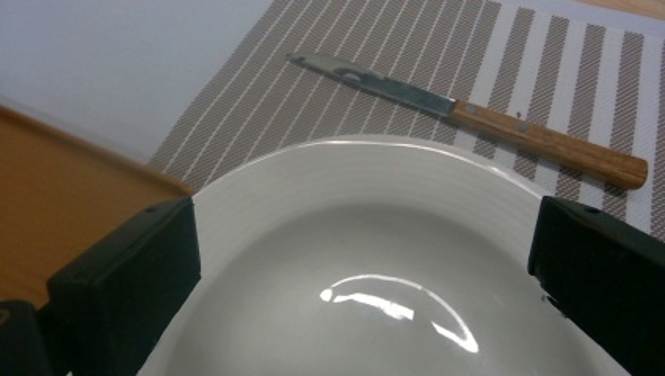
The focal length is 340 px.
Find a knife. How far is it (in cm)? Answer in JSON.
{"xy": [607, 165], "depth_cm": 16.7}
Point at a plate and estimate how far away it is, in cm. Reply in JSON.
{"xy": [366, 231], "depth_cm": 15.0}
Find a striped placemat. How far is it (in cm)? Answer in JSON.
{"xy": [563, 72], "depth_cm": 21.0}
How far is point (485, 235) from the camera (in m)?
0.14
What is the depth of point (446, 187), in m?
0.14
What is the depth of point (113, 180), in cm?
17.9
